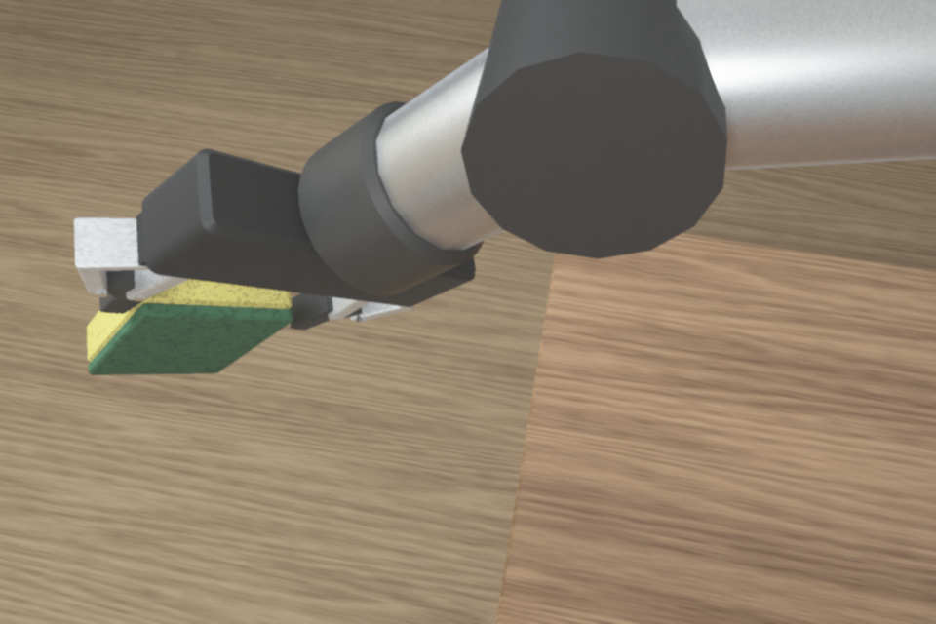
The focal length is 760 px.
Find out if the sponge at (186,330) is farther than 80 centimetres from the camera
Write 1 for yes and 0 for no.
0
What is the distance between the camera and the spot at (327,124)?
190.4 centimetres
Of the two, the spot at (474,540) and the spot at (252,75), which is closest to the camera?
the spot at (474,540)
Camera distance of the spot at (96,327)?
38.6 centimetres
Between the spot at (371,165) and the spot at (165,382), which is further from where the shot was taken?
the spot at (165,382)
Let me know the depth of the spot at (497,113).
19.3 centimetres
